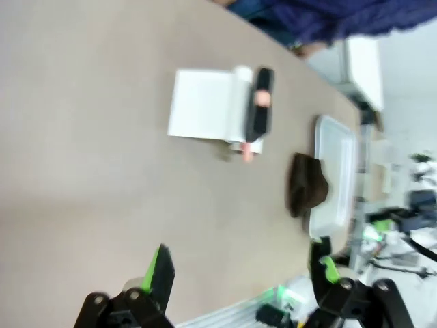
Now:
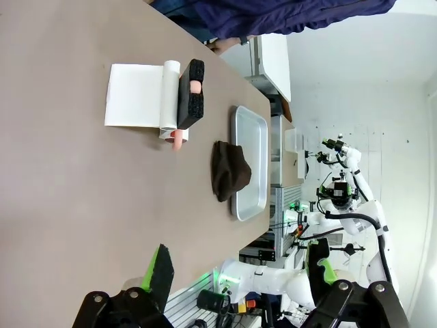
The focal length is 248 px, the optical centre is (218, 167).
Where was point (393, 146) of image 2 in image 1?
out of view
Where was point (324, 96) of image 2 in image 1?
[415, 106]
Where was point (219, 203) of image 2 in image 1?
[292, 219]
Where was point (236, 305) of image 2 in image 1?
[296, 320]
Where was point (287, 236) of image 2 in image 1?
[363, 254]
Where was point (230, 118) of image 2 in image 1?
[313, 128]
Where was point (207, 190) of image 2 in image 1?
[279, 206]
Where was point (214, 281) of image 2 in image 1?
[278, 296]
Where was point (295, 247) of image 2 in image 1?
[371, 264]
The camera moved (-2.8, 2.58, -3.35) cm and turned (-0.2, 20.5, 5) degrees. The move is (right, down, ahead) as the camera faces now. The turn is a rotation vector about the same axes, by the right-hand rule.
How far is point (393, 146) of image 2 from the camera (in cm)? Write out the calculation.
Same point in image 1: out of view, so can't triangulate
Depth by eye ≈ 320.0 cm
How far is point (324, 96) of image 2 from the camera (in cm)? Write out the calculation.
Same point in image 1: (415, 106)
Lens distortion: too large to triangulate
Depth by eye ≈ 380.2 cm
